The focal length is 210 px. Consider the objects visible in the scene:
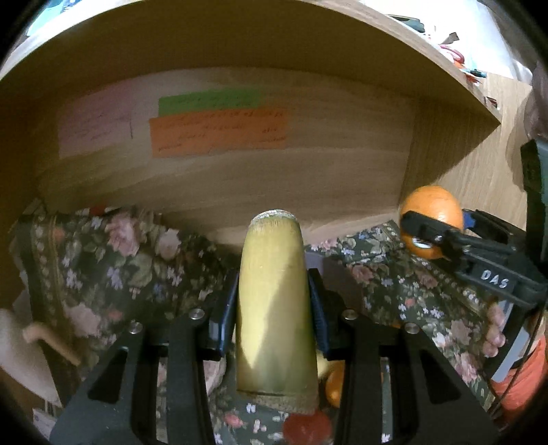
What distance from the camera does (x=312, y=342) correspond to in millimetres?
83

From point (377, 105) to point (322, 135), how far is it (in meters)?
0.137

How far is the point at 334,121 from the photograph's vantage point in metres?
0.318

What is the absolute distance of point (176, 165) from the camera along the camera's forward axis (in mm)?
278

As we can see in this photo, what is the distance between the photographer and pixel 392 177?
421mm

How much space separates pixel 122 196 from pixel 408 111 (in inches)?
22.48

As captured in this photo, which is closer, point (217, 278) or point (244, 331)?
point (244, 331)

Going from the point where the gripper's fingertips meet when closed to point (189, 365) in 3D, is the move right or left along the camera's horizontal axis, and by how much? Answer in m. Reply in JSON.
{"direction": "left", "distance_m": 0.027}

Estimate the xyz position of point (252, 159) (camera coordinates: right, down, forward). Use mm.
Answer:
(-33, -95, 313)

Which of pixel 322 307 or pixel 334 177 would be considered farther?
pixel 334 177

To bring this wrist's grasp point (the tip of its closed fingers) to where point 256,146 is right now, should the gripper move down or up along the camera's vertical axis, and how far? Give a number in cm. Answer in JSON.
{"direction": "up", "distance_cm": 14.7}

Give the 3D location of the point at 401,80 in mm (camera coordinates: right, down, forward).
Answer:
(208, -231, 241)

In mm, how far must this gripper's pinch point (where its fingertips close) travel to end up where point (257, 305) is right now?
42

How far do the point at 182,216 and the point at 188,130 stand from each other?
138mm

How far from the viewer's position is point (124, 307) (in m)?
0.200

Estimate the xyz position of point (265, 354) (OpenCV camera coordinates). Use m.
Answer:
(-0.004, 0.054, 0.073)

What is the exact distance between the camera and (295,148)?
325 millimetres

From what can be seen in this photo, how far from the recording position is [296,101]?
28.2 centimetres

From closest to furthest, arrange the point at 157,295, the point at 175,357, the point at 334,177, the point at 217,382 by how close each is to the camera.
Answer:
the point at 175,357, the point at 217,382, the point at 157,295, the point at 334,177

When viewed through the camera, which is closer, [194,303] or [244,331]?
[244,331]

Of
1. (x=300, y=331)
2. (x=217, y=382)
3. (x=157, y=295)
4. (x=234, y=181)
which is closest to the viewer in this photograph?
(x=300, y=331)

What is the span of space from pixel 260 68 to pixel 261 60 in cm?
2.6

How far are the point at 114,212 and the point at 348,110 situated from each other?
41.4 centimetres

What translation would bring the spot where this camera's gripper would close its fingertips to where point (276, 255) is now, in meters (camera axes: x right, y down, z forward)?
(0.002, -0.017, -0.022)

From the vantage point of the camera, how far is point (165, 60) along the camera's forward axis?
0.169 m

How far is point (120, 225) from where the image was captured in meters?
0.194
